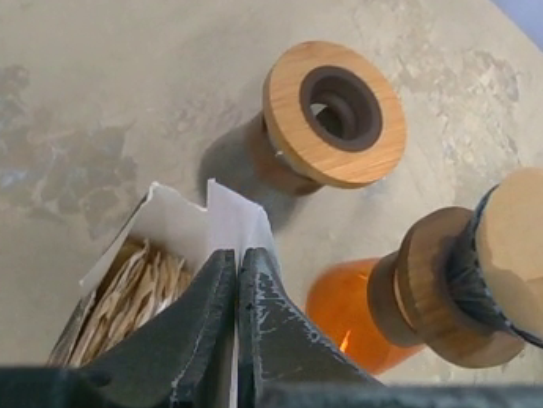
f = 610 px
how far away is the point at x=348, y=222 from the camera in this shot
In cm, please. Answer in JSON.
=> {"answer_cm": 53.5}
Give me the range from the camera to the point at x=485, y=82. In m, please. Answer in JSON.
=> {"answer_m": 0.685}
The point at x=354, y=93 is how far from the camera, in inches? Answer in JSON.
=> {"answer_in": 15.6}
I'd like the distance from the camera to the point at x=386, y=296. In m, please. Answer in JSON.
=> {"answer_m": 0.405}
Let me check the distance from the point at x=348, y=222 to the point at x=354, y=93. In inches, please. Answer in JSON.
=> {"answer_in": 6.5}
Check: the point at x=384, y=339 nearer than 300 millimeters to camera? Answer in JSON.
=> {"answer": false}
